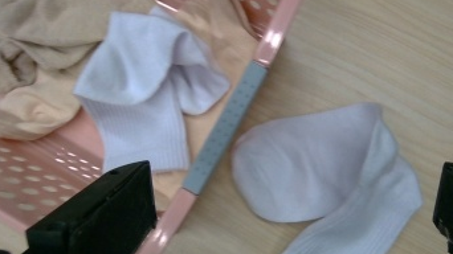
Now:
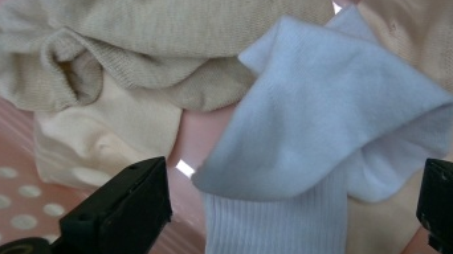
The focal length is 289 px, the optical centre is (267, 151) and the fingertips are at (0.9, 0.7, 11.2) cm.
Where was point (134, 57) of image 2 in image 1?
[50, 50]
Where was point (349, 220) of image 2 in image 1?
[186, 128]
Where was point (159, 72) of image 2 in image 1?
[65, 57]
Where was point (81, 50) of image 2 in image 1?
[19, 51]
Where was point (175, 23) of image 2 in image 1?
[69, 27]
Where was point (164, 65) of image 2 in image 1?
[68, 53]
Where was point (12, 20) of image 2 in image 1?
out of view
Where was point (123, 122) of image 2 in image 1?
[49, 92]
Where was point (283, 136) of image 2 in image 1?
[125, 71]
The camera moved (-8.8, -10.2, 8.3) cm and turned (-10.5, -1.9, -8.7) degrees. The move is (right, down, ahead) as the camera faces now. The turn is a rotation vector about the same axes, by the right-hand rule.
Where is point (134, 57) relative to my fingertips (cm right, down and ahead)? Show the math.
Match in image 1: (50, 50)
Lens distortion: small
Corrected for the turn = (50, 50) rotated by (10.5, 1.9, 8.7) degrees = (68, -45)
Disparity in y = -45 - 57 = -102 px
Pixels from centre = -45 - 151 = -196 px
Depth = (focal length * move down - pixels from centre * move ahead) / disparity = (289 * (-10.2) - (-196) * 8.3) / (-102) = (-2947.8 - (-1626.8)) / (-102) = -1321 / (-102) = 13.0 cm
Right of the camera = (x - centre x) * depth / focal length = (134 - 267) * 13.0 / 289 = -6.0 cm
Down from the camera = (y - centre y) * depth / focal length = (57 - 151) * 13.0 / 289 = -4.2 cm
Offset = (right, down, depth) - fingertips = (-6.0, -4.2, 13.0) - (0.9, 0.7, 11.2) = (-6.9, -4.9, 1.8) cm
Would the fingertips close on that exact spot? no
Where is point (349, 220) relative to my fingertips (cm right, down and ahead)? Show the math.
Match in image 1: (186, 128)
Lens distortion: small
Corrected for the turn = (186, 128) rotated by (10.5, 1.9, 8.7) degrees = (202, 62)
Disparity in y = 62 - 220 = -158 px
Pixels from centre = 62 - 151 = -89 px
Depth = (focal length * move down - pixels from centre * move ahead) / disparity = (289 * (-10.2) - (-89) * 8.3) / (-158) = (-2947.8 - (-738.7)) / (-158) = -2209.1 / (-158) = 14.0 cm
Right of the camera = (x - centre x) * depth / focal length = (349 - 267) * 14.0 / 289 = 4.0 cm
Down from the camera = (y - centre y) * depth / focal length = (220 - 151) * 14.0 / 289 = 3.3 cm
Offset = (right, down, depth) - fingertips = (4.0, 3.3, 14.0) - (0.9, 0.7, 11.2) = (3.1, 2.6, 2.8) cm
Would the fingertips close on that exact spot? no
